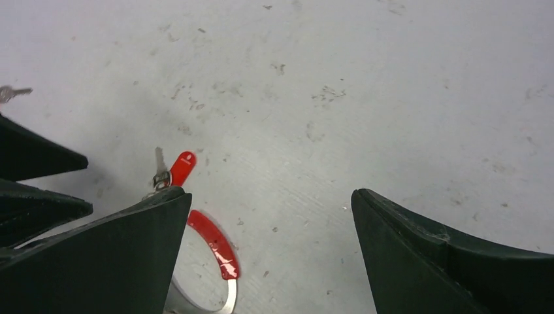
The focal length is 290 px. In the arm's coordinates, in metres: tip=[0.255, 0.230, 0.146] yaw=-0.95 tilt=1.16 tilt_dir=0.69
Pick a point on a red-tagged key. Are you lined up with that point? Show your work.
Red-tagged key: pixel (185, 163)
Going straight down, the gripper lands at: (293, 214)
Error right in the image: about -0.122 m
Error up in the image: about 0.059 m
Image right, in the arm's axes = (cos(yaw), sin(yaw)) = (cos(-0.95), sin(-0.95)) = (0.582, -0.813)
Image up, in the arm's axes = (-sin(yaw), cos(yaw)) = (0.813, 0.582)
Move = error right * image right + error up * image up = -0.122 * (0.582, -0.813) + 0.059 * (0.813, 0.582) = (-0.023, 0.134) m
New position = tip + move = (0.255, 0.230) + (-0.023, 0.134) = (0.232, 0.364) m
Length of the move = sqrt((-0.023)^2 + 0.134^2) = 0.136 m
Lined up (within 0.02 m)? 0.136 >= 0.02, so no
